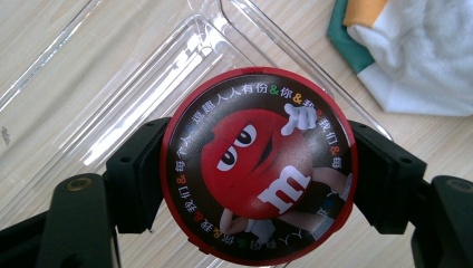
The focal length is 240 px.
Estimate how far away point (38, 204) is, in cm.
19.8
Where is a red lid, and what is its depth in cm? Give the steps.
Position in the image: (258, 166)
Edges: (161, 165), (356, 165)
Span in pixels = 356 - 161 = 195 px
True span ~ 6.5 cm
Depth = focal length * true span / span in pixels = 240 * 6.5 / 195 = 8.0 cm
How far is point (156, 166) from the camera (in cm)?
8.3
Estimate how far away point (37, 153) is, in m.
0.199
